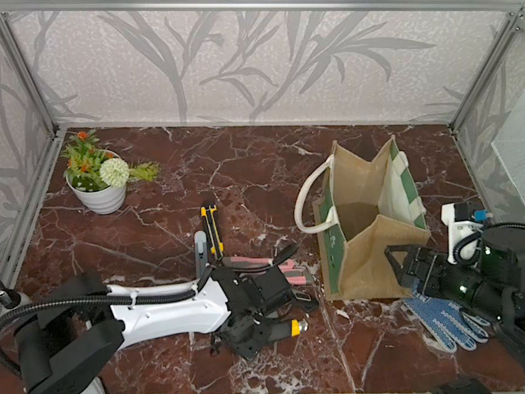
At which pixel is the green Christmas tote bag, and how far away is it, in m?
(357, 209), 1.018 m
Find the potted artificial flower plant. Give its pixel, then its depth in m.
(100, 177), 0.934 m
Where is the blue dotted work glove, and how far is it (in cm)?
(453, 326), 86.6 cm
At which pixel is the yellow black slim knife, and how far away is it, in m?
(216, 245), 0.981 m
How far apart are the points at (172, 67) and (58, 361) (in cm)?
82.3
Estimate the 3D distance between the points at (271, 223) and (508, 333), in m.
0.59
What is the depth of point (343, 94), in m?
1.20
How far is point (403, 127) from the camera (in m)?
1.24
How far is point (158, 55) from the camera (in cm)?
109.7
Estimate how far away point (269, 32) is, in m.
1.05
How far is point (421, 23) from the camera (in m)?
1.04
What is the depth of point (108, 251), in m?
0.98
